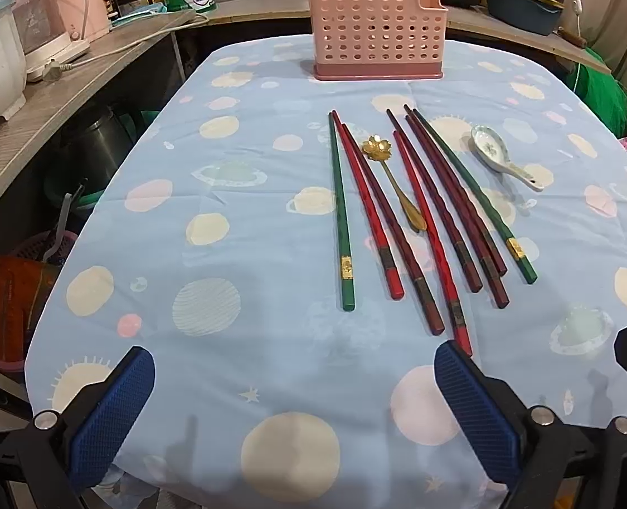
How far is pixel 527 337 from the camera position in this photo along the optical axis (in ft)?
0.626

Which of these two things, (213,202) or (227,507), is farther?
(213,202)

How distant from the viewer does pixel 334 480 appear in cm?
15.0

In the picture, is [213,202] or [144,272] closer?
[144,272]

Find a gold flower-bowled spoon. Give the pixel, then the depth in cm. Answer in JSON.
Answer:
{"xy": [394, 185], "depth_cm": 28.4}

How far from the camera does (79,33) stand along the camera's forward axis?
0.496 m

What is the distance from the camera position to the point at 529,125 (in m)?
0.344

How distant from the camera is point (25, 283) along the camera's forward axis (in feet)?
1.203

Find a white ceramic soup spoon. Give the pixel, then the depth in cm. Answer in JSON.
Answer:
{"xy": [503, 157], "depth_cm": 30.0}

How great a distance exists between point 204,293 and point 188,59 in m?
0.799

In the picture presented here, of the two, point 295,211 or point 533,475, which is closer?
point 533,475

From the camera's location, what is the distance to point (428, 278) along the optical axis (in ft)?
0.740

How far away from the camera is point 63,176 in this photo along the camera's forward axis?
556mm

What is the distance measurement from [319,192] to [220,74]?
327 millimetres

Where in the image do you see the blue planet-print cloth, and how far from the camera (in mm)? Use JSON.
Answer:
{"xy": [236, 196], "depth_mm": 282}

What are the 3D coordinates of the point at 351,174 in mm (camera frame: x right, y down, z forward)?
(34, -71, 295)

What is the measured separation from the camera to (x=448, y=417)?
0.167m

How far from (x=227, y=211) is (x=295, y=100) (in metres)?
0.196

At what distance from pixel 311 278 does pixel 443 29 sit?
0.393 m

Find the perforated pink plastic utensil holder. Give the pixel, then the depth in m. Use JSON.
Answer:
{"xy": [378, 29], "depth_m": 0.364}

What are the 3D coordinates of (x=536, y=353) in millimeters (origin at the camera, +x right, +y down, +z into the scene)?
(146, 65, 183)
